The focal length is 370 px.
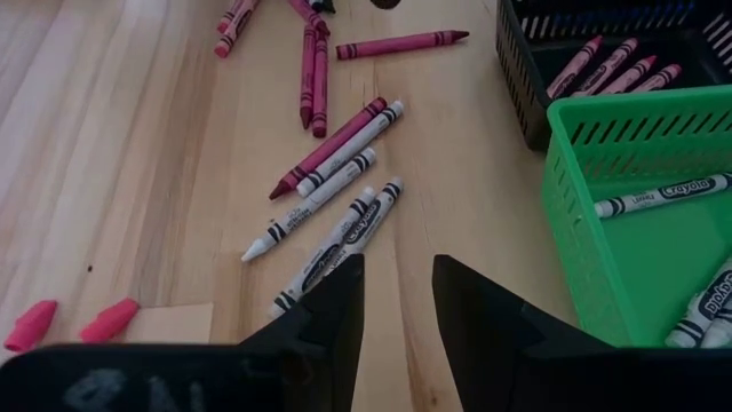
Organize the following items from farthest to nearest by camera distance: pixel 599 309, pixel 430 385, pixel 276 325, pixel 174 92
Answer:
pixel 174 92, pixel 430 385, pixel 599 309, pixel 276 325

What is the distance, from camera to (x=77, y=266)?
0.196 m

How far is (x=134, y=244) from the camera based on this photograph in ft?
0.658

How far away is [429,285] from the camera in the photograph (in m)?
0.181

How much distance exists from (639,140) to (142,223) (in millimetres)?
259

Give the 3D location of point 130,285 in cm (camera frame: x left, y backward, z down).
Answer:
(12.3, -19.0, 3.9)

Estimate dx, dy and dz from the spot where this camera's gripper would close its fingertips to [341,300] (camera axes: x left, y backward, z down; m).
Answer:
(0.016, 0.035, -0.001)

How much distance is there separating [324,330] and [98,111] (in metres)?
0.270

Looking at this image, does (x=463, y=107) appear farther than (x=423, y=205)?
Yes

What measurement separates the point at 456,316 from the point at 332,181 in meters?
0.131

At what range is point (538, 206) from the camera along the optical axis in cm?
19.7

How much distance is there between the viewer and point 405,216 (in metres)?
0.198

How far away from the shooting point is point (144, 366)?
0.114 ft

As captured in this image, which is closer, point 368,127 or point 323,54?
point 368,127

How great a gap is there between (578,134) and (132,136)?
0.257 m

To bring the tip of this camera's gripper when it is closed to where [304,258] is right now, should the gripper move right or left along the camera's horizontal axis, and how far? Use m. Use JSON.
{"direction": "left", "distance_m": 0.043}

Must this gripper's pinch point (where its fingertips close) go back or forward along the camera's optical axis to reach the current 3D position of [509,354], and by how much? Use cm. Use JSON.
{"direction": "back", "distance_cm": 4.7}

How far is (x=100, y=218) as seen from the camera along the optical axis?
21.0 centimetres

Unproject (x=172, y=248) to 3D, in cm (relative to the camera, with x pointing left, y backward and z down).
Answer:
(10.5, -19.8, 2.1)

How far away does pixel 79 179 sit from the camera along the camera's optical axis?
0.223 m

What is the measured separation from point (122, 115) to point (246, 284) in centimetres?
15.6

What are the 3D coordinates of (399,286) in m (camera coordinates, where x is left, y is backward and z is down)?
(-0.015, -0.181, 0.038)

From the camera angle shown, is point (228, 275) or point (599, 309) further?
point (228, 275)

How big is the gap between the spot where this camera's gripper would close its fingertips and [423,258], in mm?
80

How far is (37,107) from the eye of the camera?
25.4cm

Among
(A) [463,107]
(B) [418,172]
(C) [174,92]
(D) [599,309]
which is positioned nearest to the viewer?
(D) [599,309]
